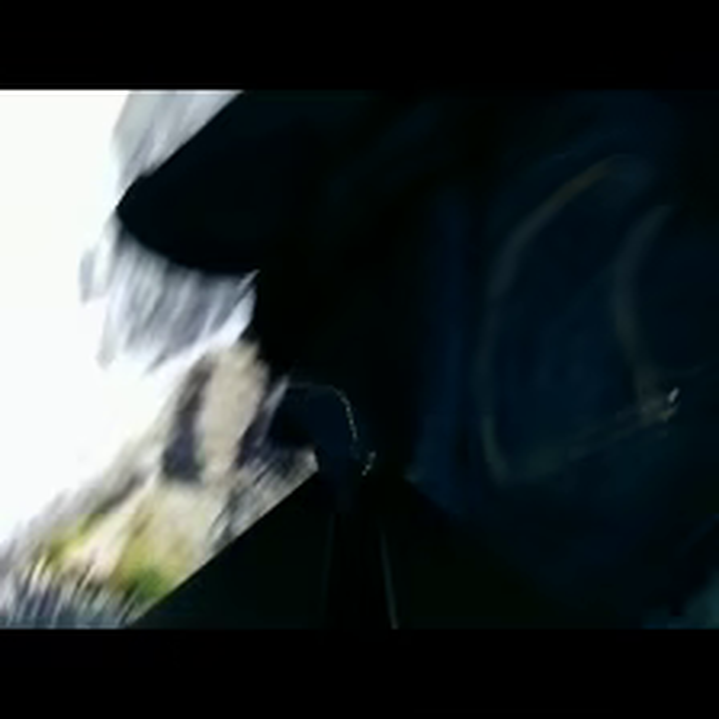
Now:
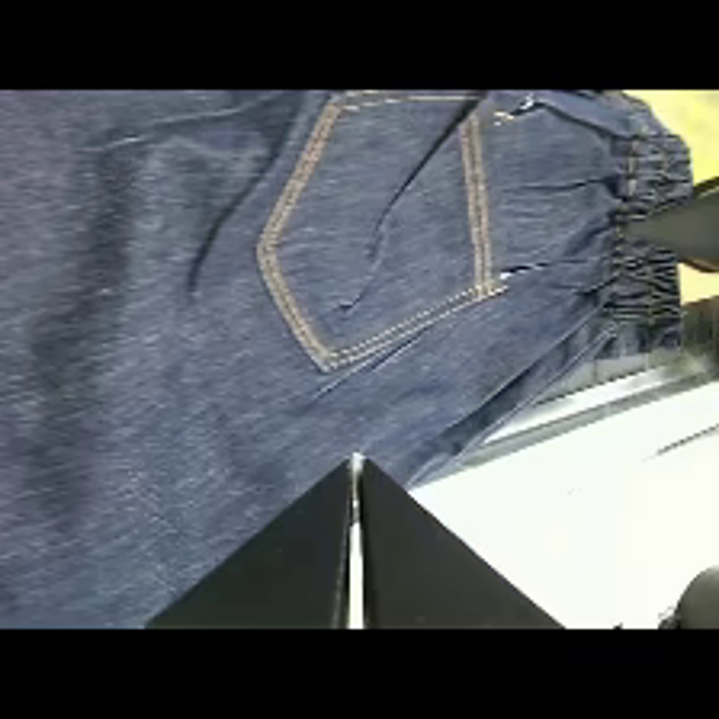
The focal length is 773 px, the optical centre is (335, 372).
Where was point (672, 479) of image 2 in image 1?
out of view
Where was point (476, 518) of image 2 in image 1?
out of view
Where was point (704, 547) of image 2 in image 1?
out of view
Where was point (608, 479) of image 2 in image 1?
out of view
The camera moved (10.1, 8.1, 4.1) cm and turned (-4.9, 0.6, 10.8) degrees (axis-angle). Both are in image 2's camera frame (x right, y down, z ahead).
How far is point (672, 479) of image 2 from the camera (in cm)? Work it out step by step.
Match in image 1: out of view, so can't triangulate
Depth by eye ≈ 52.9 cm
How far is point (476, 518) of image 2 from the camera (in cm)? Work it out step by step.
Match in image 1: out of view, so can't triangulate
Depth by eye ≈ 42.5 cm
